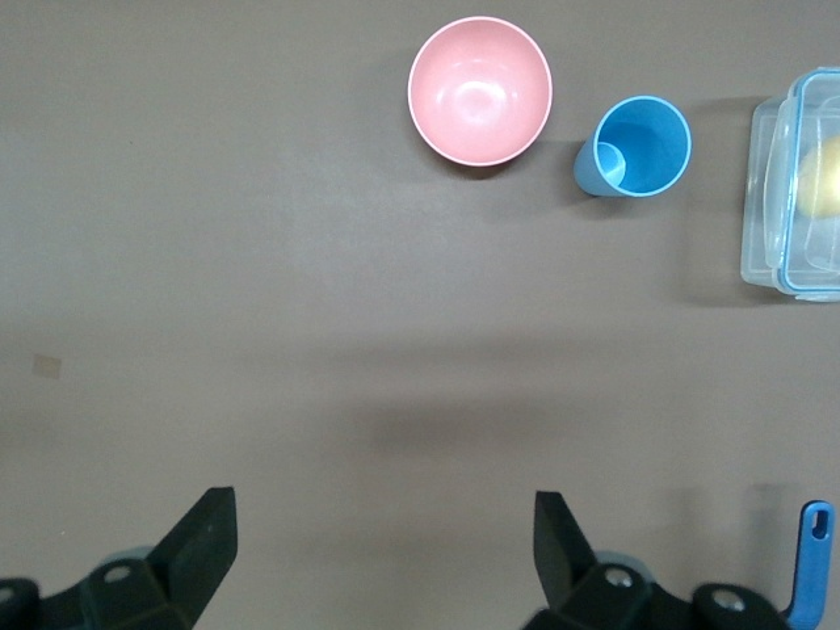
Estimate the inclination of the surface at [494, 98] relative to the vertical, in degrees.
77 deg
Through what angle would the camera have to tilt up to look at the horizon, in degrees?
84 deg
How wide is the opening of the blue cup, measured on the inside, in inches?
3 in
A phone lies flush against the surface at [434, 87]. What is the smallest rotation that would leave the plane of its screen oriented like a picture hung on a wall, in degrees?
54 deg
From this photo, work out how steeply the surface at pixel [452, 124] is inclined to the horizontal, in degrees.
12 deg
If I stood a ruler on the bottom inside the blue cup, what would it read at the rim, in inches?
4 in
